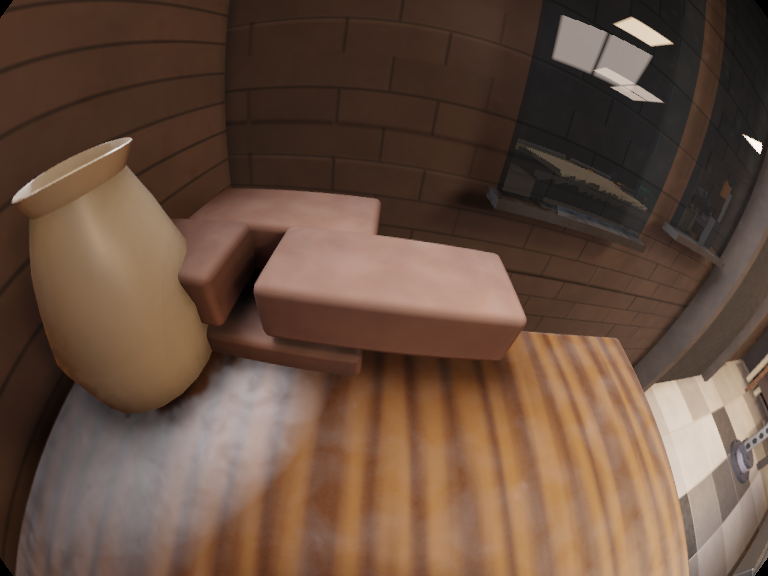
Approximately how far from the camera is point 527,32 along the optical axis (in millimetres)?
446

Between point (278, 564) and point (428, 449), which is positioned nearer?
point (278, 564)

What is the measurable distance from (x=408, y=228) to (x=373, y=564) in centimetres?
83.2

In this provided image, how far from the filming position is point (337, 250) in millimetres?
241

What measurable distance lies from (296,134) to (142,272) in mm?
671

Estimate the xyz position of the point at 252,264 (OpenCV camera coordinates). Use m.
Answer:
(-0.142, -0.025, 0.282)

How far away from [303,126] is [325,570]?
0.857 meters

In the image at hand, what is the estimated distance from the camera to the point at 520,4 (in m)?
0.394

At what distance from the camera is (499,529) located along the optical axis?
157 mm

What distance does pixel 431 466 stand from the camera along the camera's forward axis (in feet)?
0.661

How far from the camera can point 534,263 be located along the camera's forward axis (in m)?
0.924

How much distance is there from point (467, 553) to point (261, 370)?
24.6 centimetres

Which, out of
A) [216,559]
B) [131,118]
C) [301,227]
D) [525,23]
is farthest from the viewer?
[525,23]

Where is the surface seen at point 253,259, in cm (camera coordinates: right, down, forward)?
(-14.1, -3.1, 28.2)

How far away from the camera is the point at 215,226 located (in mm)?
250

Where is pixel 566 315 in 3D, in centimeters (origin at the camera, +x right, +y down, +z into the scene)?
(82.4, 12.4, 109.1)

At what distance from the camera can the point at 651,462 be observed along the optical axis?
184mm

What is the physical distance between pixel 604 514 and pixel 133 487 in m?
0.434

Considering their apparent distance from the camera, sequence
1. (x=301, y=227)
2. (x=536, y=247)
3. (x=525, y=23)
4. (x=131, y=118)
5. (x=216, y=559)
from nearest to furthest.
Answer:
(x=216, y=559)
(x=301, y=227)
(x=131, y=118)
(x=525, y=23)
(x=536, y=247)

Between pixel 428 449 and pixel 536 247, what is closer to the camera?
pixel 428 449

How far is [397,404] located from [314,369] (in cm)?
8.5

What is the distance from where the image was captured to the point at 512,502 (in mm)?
175

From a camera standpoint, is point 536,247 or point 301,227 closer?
point 301,227
